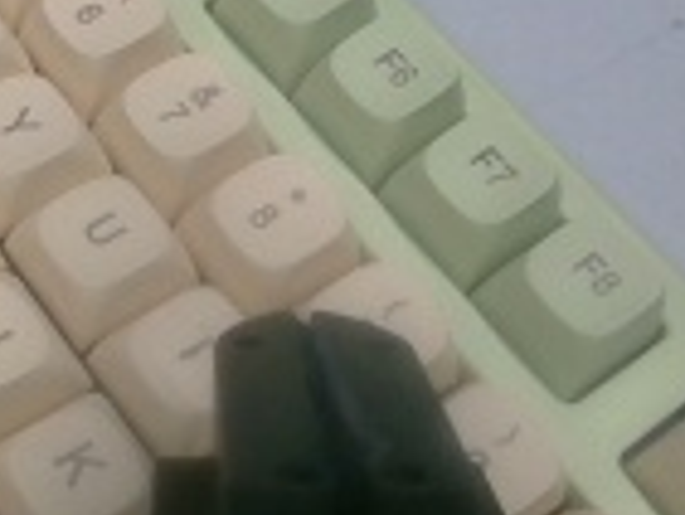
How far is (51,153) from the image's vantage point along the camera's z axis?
0.423ft

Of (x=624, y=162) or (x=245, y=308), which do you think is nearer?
(x=245, y=308)

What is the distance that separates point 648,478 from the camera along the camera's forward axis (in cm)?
12.7

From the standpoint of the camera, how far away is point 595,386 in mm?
134

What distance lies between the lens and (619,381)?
0.444 feet

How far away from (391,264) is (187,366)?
2.8 centimetres

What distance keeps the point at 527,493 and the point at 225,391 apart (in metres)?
0.04

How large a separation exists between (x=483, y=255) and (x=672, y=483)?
0.115 ft

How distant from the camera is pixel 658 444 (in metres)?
0.13

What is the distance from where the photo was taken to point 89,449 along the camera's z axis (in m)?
0.11

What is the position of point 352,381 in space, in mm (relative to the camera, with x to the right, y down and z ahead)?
(1, 11, 93)

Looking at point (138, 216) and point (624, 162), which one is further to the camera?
point (624, 162)

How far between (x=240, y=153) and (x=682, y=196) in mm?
102

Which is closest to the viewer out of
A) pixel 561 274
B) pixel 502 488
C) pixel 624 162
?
pixel 502 488

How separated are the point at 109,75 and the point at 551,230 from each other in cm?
6.0

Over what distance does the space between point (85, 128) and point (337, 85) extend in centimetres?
3.4

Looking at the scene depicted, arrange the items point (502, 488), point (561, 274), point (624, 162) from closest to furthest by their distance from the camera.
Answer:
point (502, 488) < point (561, 274) < point (624, 162)

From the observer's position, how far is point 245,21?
15.0 cm

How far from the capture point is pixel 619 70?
0.22 m

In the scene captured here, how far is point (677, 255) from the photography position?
195 mm

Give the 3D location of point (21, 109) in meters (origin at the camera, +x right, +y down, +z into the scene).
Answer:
(-0.040, -0.019, 0.132)

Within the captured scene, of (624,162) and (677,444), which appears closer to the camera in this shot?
(677,444)

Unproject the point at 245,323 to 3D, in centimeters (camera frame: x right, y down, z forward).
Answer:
(-1.1, 0.8, 12.1)
